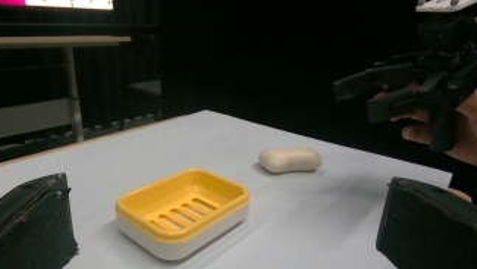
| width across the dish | 135mm |
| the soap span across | 37mm |
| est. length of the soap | 96mm |
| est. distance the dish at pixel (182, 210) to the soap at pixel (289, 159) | 201mm |
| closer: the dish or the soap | the dish |
